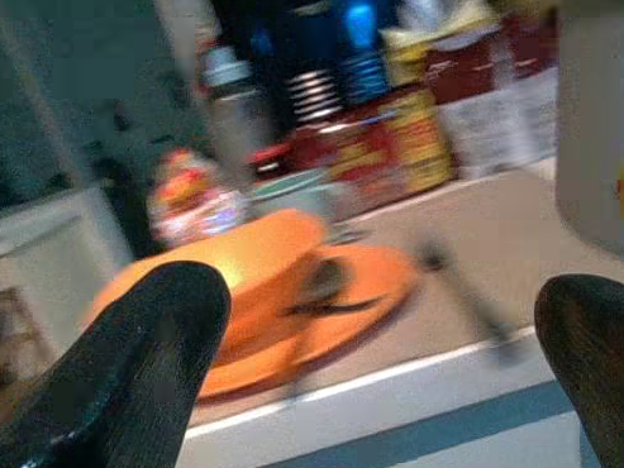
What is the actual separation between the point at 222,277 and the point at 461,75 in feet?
1.800

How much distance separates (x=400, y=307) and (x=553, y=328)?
0.264 meters

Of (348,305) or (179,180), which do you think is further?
(179,180)

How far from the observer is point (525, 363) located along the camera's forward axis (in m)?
0.284

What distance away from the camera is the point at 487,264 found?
1.223ft

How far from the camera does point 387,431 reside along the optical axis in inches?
12.19

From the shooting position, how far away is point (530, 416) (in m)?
0.308

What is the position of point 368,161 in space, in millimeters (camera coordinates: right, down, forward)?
(69, -86, 613)

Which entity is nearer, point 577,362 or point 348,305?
point 577,362

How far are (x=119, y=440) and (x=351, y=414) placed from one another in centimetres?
25.1

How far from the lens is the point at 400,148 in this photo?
0.609 meters

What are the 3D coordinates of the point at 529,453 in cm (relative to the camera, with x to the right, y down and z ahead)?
(13.9, 14.0, 31.8)

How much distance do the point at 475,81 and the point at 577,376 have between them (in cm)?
54.3

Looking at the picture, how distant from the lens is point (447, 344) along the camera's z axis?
11.58 inches

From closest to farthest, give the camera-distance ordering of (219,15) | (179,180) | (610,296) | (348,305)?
(610,296) → (348,305) → (179,180) → (219,15)

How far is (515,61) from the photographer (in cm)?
56.6

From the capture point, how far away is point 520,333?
28.0 cm

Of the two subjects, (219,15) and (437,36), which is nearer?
(437,36)

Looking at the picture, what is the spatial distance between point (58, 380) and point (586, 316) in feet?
0.255

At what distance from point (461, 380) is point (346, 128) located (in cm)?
38.5

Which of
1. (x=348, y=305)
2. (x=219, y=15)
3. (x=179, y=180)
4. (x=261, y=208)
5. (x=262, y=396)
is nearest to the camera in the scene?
(x=262, y=396)

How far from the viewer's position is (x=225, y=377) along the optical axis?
326mm

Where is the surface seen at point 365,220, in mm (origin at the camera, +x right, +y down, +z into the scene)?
(60, -15, 575)
